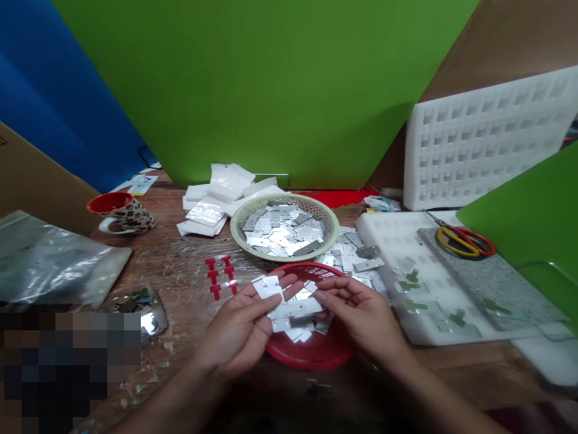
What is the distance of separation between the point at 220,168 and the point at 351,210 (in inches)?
16.19

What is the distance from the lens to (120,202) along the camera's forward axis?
1.410 feet

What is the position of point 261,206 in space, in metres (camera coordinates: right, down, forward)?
(-0.070, -0.034, 0.483)

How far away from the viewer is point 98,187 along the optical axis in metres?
0.53

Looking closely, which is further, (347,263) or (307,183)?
(307,183)

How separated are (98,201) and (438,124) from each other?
0.74 m

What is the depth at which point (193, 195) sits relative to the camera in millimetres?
518

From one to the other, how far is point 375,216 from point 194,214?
0.46 m

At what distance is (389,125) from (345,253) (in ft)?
1.38

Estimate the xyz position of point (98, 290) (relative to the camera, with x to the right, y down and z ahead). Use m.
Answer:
(-0.354, 0.182, 0.354)

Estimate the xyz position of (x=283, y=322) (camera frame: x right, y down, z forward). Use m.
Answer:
(-0.008, 0.179, 0.243)

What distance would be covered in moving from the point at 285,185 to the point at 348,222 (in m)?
0.24

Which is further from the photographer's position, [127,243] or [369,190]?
[369,190]

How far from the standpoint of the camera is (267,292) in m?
0.26

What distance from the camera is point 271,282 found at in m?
0.27

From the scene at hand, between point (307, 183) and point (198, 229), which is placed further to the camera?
point (307, 183)

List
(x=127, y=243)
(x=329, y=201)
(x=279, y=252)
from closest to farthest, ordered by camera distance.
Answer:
(x=279, y=252), (x=127, y=243), (x=329, y=201)

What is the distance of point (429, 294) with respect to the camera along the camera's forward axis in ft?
1.12

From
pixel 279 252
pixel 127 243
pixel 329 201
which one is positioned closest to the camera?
pixel 279 252

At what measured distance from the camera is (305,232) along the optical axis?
1.440 feet

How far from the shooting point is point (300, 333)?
1.090 feet

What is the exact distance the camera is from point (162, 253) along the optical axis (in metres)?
0.44

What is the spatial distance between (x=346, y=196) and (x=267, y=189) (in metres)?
0.27
